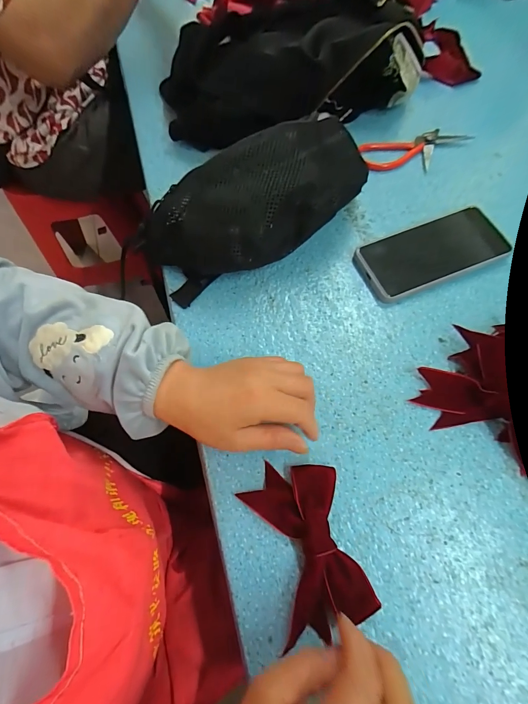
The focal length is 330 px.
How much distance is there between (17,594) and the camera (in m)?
0.160

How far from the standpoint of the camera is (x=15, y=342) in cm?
26.6

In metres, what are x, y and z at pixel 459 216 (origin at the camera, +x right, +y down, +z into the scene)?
(0.226, -0.155, 0.398)

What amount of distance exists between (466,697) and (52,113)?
3.126 ft

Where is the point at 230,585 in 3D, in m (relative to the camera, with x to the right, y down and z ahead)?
(-0.027, 0.192, 0.257)

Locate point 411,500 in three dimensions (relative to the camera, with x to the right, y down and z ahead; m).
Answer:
(0.128, 0.131, 0.284)

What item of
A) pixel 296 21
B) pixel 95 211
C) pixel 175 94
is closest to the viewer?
pixel 296 21

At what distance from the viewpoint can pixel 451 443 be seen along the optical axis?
305 mm

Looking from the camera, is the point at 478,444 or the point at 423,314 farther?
the point at 423,314

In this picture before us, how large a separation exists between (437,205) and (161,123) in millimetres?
398

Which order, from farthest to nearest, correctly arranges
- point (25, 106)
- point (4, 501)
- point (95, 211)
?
point (95, 211), point (25, 106), point (4, 501)

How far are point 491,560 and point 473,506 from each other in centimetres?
4.1

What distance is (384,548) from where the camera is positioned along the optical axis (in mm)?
268

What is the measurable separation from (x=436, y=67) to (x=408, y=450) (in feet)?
1.836

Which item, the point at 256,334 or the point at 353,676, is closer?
the point at 353,676

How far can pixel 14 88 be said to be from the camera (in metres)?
0.556

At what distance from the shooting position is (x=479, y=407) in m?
0.309

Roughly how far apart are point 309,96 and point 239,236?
249 mm

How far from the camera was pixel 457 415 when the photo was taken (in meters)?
0.313

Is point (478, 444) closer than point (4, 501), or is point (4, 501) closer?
point (4, 501)

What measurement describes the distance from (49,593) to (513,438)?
37.9cm

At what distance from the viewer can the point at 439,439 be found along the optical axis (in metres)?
0.307

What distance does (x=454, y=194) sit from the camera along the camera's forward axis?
1.410 ft
